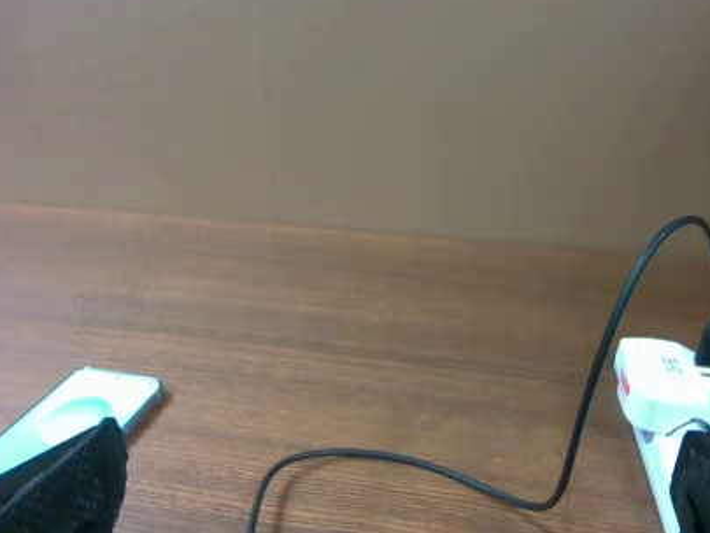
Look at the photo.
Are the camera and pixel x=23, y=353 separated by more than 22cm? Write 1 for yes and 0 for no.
1
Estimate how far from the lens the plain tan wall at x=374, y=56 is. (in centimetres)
56.6cm
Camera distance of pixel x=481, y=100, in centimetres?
56.4cm
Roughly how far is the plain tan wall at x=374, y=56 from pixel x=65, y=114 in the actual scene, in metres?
0.360m
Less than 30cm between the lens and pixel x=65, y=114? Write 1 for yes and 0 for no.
0
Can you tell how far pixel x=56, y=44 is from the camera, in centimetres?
62.6cm
